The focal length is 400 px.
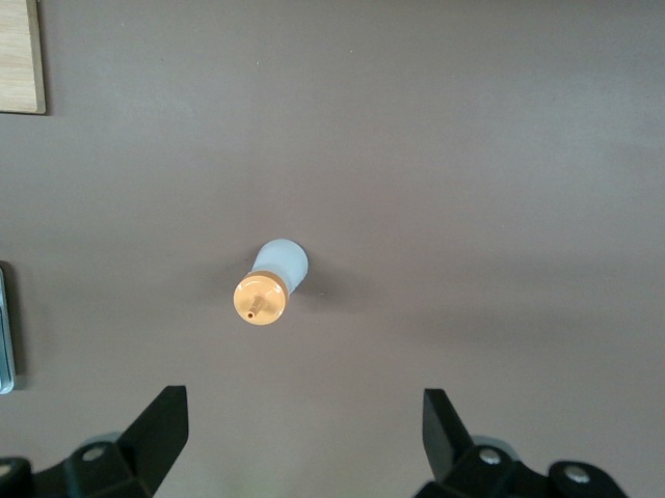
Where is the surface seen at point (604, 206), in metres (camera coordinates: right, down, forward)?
(0.360, -0.059, 0.533)

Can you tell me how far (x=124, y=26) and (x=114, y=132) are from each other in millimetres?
132

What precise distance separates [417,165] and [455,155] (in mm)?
51

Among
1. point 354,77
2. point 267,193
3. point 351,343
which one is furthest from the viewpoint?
point 351,343

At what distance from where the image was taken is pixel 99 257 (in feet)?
1.86

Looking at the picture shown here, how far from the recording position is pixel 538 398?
59.5cm

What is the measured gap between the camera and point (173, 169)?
1.770 ft

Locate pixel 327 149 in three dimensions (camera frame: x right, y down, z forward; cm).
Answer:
(-0.9, -13.3, 52.8)

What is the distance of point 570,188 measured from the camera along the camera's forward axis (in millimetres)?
529

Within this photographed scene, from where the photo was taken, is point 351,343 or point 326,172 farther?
point 351,343

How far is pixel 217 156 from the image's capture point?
1.753ft

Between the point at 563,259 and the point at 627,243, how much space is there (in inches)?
3.40

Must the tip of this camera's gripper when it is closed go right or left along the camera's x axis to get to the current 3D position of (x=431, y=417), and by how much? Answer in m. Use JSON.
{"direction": "right", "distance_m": 0.043}

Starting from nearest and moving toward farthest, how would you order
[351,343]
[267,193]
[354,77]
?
[354,77], [267,193], [351,343]

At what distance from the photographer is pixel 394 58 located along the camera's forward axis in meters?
0.50

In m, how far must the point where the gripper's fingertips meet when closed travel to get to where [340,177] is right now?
0.40

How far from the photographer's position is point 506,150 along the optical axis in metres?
0.52

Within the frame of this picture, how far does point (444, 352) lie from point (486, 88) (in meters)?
0.36

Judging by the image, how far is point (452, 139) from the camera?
1.709ft

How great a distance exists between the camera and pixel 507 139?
519 mm

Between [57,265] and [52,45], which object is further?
[57,265]

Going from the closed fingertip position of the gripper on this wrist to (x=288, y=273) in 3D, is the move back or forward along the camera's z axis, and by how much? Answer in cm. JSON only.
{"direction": "forward", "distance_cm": 29.2}

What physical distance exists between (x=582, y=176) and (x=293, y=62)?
0.41 metres

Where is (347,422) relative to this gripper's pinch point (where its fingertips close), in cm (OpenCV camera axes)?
(3.0, 20.4, 44.9)

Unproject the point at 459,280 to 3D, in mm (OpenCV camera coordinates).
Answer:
(174, 42, 560)

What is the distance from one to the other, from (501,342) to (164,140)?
0.55 metres

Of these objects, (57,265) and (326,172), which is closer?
(326,172)
